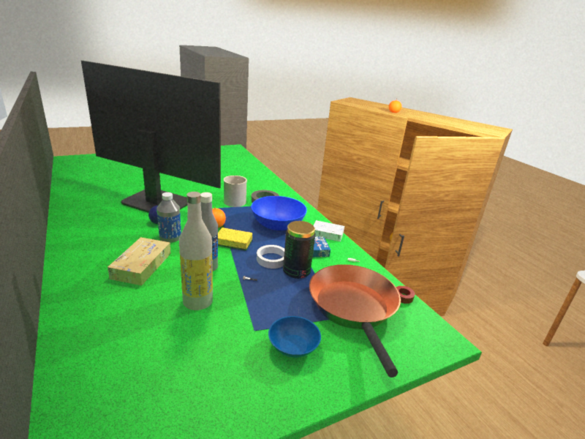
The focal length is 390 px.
the bottle seen at column 196, row 257 camera depth:
0.9 m
farther target (the monitor seen at column 155, row 126, the point at column 285, row 320):
the monitor seen at column 155, row 126
the point at column 153, row 241 distance from viewpoint:
1.2 m
est. distance the monitor seen at column 155, row 126 to the bottle seen at column 196, row 257:
0.6 m
the point at column 346, row 347 z distance from camera:
0.9 m
the point at column 409, row 281 depth:
2.0 m
camera depth of the point at column 93, row 235:
1.2 m
